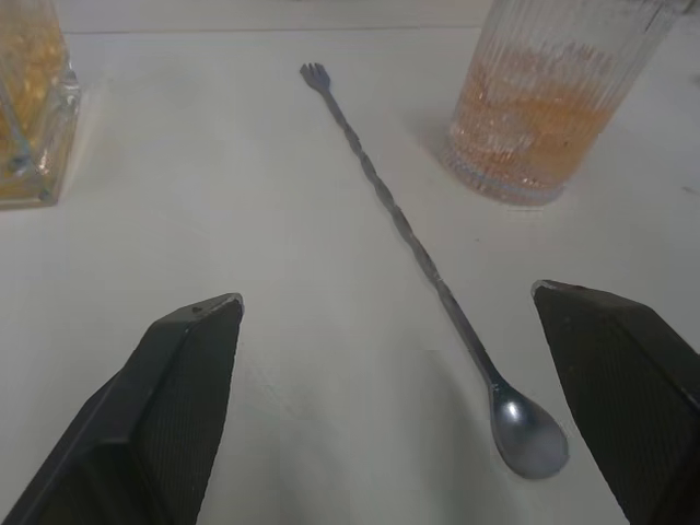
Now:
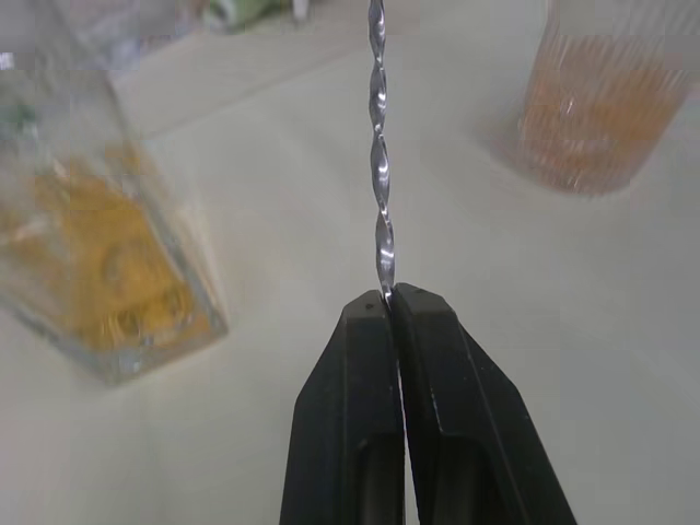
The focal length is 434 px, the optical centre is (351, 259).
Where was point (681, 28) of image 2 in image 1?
[608, 28]
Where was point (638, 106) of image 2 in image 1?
[561, 109]
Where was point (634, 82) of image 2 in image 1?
[559, 79]
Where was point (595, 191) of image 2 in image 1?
[508, 198]
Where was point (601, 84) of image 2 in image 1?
[527, 74]
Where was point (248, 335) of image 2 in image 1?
[79, 210]
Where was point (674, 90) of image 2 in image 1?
[598, 101]
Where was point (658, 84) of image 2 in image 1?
[583, 89]
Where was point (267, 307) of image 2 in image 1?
[114, 193]
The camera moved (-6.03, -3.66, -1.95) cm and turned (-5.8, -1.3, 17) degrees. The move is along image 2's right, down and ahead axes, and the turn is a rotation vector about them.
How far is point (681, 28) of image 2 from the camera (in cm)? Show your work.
Same point in image 1: (608, 28)
Lens distortion: small
Corrected for the turn = (608, 28) rotated by (5.8, 1.3, -17) degrees = (548, -109)
Disparity in y = -109 − 28 = -137 px
Pixels from centre = -109 − 259 = -368 px
Depth = (focal length × move down − pixels from centre × move ahead) / disparity = (434 × (-3.66) − (-368) × (-1.95)) / (-137) = (-1588.44 − 717.6) / (-137) = -2306.04 / (-137) = 16.8 cm
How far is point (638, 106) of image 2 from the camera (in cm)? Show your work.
Same point in image 1: (561, 109)
Lens distortion: small
Corrected for the turn = (561, 109) rotated by (5.8, 1.3, -17) degrees = (521, -4)
Disparity in x = 521 − 638 = -117 px
Pixels from centre = 521 − 351 = 170 px
Depth = (focal length × move right − pixels from centre × move ahead) / disparity = (434 × (-6.03) − 170 × (-1.95)) / (-117) = (-2617.02 − (-331.5)) / (-117) = -2285.52 / (-117) = 19.5 cm
